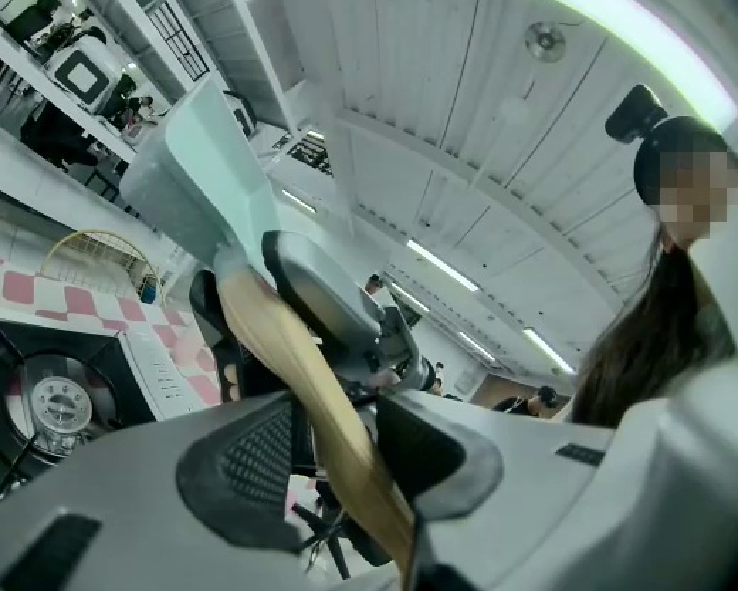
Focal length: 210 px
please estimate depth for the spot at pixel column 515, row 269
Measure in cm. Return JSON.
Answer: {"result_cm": 259.9}
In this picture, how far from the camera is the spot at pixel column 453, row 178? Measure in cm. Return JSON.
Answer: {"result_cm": 186.9}
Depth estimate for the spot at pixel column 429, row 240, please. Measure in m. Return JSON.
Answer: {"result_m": 3.465}
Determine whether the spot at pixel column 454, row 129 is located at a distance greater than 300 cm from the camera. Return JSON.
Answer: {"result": false}
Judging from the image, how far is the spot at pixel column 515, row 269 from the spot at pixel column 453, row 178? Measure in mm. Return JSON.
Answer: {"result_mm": 1541}
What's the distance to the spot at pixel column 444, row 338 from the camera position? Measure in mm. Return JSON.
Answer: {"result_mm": 5054}
